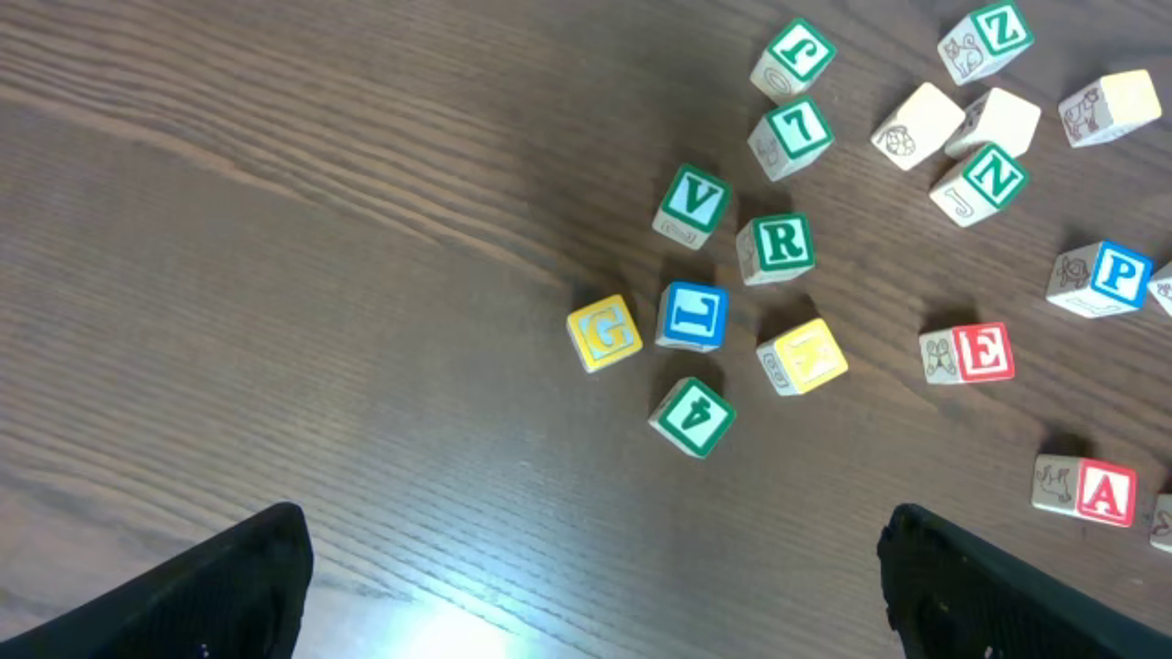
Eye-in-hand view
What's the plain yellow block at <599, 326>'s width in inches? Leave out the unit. 1.2
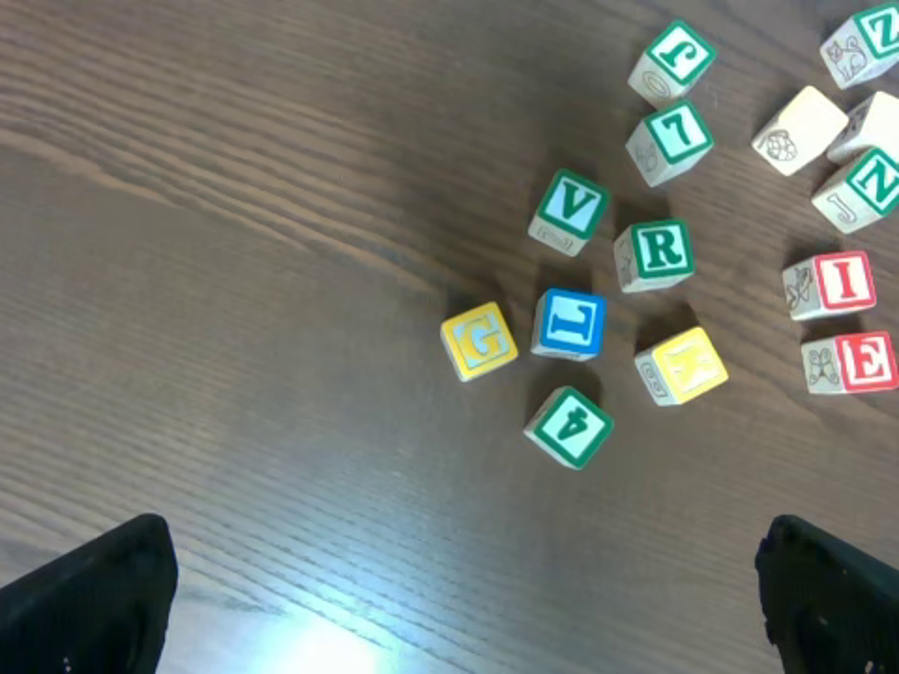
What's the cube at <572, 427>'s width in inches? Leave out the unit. 1.3
